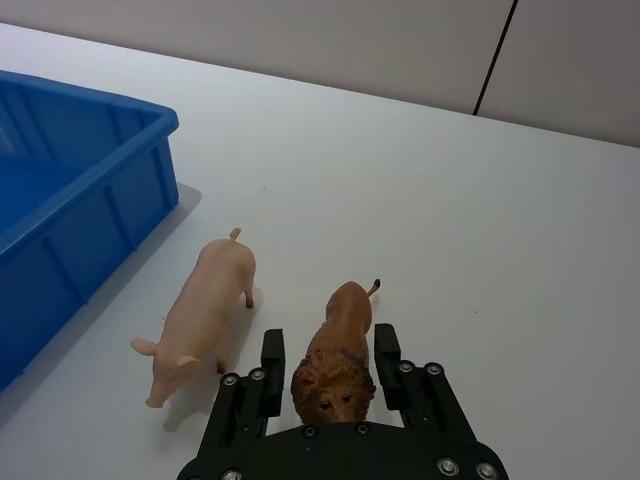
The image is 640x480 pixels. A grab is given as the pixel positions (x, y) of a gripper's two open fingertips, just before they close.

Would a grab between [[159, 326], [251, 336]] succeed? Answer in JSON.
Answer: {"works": true}

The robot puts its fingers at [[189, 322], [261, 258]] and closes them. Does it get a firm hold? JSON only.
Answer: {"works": false, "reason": "finger_hits_object"}

